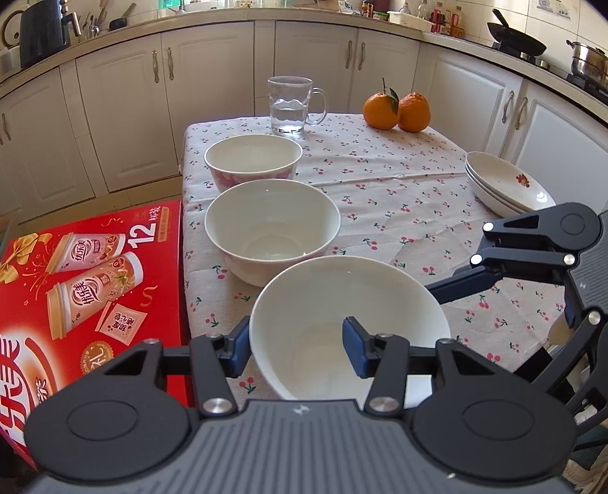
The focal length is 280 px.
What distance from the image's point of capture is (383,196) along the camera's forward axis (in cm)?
34.7

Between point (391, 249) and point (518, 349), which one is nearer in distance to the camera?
point (518, 349)

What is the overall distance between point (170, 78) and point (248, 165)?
91.3 centimetres

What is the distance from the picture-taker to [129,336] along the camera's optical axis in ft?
0.705

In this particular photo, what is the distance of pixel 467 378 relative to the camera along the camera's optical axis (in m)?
0.062

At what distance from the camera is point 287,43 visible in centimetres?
92.6

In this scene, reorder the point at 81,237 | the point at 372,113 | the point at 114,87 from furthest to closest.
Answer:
the point at 114,87, the point at 372,113, the point at 81,237

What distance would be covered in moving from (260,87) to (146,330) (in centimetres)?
113.0

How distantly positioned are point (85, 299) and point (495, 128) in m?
1.303

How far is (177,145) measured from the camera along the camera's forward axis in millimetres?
1092

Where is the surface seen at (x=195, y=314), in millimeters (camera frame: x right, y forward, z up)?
(-84, 212, -47)

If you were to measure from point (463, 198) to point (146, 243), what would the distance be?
0.438 metres

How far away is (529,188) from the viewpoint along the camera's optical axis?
373 mm

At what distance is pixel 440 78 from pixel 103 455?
149.6 centimetres

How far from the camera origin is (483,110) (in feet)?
2.864

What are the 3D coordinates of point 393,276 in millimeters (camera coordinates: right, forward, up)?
(58, 171, -13)

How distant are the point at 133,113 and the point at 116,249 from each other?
96.8cm

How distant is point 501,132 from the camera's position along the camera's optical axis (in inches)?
32.65

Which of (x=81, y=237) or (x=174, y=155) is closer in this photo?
(x=81, y=237)

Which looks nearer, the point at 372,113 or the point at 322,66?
the point at 372,113

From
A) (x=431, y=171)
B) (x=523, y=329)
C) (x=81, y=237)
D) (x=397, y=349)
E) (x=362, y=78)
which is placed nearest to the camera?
(x=397, y=349)

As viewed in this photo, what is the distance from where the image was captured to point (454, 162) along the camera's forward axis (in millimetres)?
464

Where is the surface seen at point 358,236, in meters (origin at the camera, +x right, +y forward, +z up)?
(0.059, 0.289, 0.019)
